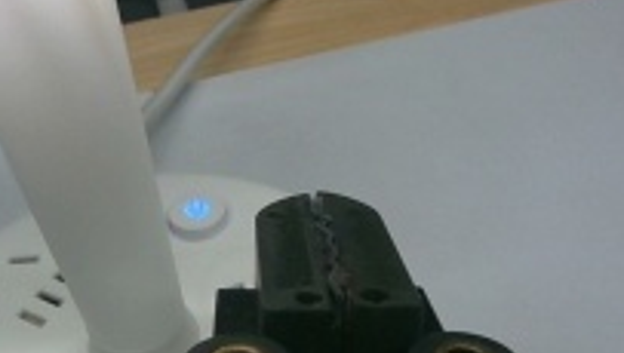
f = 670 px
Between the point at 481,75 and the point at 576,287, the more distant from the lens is the point at 481,75.
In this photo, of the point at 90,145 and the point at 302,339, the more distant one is the point at 90,145.
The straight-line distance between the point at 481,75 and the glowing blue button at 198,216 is 14.8 cm.
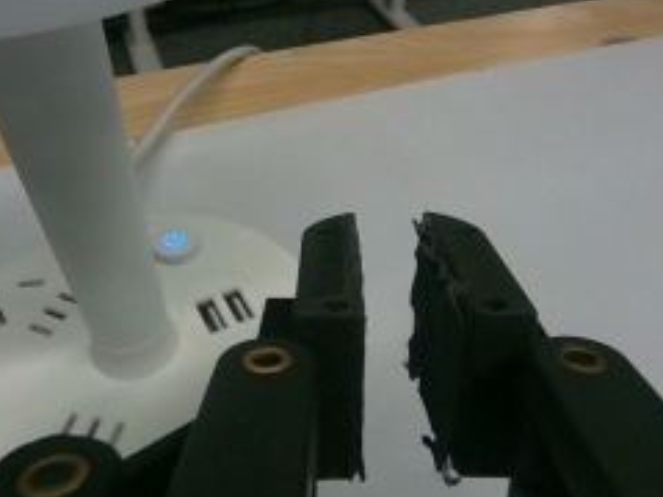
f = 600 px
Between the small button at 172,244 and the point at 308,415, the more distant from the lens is the small button at 172,244.
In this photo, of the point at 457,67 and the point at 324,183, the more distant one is the point at 457,67.
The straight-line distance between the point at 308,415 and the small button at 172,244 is 14.5 cm.
